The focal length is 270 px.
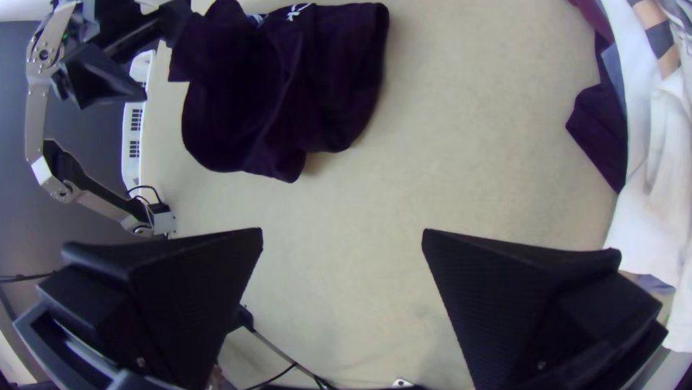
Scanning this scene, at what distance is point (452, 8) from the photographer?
196 mm

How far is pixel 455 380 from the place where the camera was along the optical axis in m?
0.25

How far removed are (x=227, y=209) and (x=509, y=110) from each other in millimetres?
424

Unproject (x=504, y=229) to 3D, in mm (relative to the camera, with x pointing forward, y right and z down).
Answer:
(210, 143, 34)

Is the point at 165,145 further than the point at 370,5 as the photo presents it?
Yes

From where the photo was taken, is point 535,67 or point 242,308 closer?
point 535,67

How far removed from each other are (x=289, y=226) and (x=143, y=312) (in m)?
0.30

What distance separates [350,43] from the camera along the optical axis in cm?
22.3

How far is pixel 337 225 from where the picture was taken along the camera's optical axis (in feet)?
1.00

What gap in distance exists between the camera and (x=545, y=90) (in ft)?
0.56

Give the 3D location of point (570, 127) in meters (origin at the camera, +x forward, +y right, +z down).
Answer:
(0.160, 0.191, -0.051)

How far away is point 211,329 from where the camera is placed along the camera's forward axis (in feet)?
0.23

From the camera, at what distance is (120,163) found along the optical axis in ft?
3.27

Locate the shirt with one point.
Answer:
(283, 91)

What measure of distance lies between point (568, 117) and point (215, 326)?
0.27 metres

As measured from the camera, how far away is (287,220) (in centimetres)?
34.6

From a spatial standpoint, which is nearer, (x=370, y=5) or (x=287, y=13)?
(x=370, y=5)

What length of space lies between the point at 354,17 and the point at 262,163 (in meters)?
0.18
